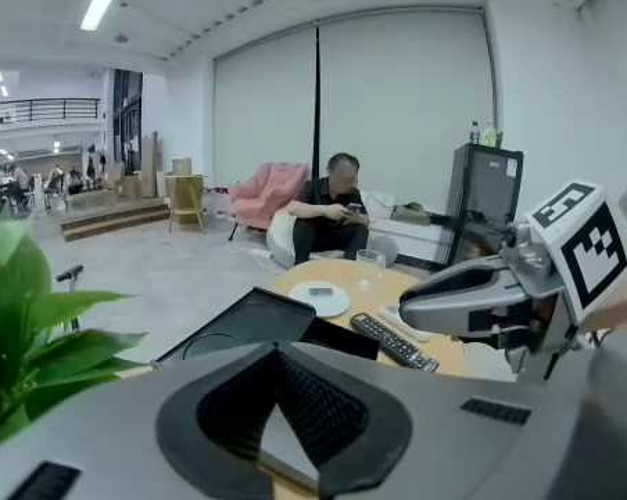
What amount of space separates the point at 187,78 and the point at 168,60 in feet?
2.673

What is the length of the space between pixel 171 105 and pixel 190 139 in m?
0.926

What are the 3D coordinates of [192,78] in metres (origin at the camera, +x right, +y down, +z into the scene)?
(-1.761, -2.699, 2.316)

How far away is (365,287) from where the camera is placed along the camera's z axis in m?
0.612

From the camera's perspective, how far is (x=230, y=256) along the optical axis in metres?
1.780

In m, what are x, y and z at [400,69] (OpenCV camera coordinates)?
(0.907, -1.694, 1.616)

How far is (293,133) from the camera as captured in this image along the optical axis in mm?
2252

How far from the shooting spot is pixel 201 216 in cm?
257.7

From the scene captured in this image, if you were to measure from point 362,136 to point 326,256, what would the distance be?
4.383 feet

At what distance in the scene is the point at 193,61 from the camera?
7.221ft

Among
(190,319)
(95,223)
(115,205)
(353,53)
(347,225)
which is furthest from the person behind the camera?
(115,205)

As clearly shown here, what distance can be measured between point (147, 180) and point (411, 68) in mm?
4352

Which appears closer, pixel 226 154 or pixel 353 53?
pixel 353 53

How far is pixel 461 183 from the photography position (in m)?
1.246

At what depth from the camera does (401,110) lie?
1.752 meters

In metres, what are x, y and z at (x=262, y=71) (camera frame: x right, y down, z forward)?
(-0.550, -2.288, 2.115)

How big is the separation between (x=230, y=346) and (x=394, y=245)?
1.861 meters

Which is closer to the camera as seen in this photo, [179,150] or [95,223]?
[95,223]

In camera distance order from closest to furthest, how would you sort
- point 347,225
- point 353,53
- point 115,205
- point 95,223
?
point 347,225
point 353,53
point 95,223
point 115,205

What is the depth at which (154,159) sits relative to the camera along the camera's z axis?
2.926 meters

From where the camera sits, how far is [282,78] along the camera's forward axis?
2.068 m

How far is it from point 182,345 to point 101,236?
2.949 metres

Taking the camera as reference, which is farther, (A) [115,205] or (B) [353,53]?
(A) [115,205]
